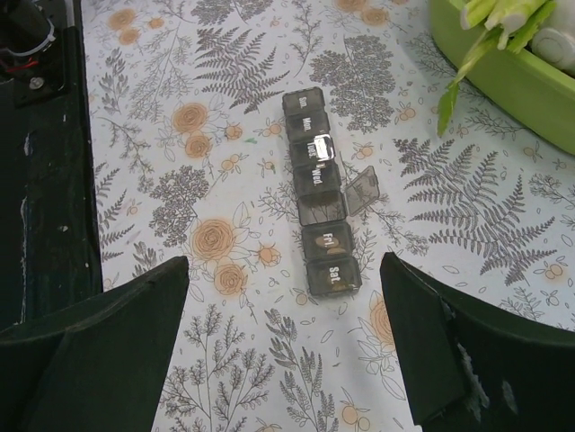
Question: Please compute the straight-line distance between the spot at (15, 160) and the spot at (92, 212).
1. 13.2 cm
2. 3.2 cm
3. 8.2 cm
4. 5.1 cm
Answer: 1

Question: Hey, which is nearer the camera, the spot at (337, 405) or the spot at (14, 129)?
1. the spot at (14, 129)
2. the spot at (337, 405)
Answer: 2

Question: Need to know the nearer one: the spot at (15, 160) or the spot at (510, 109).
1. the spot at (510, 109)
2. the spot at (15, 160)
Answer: 1

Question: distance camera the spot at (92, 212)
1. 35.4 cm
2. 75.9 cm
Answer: 1

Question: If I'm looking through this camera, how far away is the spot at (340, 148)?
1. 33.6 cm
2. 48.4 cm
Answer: 1

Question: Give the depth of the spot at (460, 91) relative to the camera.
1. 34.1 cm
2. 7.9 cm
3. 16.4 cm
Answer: 1

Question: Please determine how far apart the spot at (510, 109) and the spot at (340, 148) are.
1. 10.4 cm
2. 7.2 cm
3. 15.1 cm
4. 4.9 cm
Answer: 3

